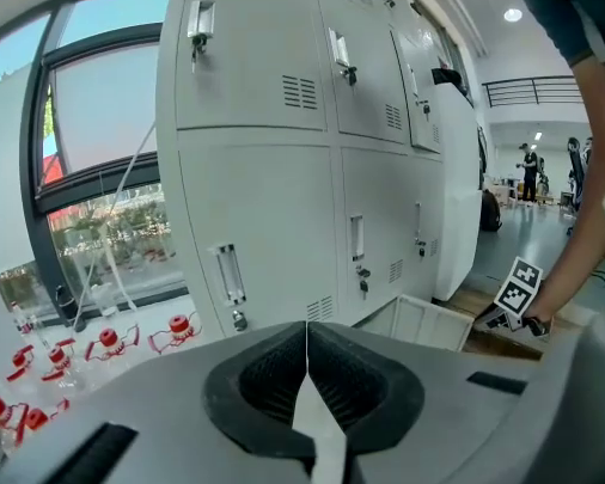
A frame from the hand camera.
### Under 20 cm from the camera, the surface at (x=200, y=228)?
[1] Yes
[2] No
[2]

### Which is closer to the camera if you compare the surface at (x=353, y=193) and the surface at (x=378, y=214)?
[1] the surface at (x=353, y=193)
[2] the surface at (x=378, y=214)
[1]

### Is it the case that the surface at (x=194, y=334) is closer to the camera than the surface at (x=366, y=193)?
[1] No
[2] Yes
[1]

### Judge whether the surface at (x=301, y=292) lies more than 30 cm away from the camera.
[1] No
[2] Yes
[2]

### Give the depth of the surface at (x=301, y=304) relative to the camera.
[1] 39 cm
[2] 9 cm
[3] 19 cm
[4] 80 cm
[1]

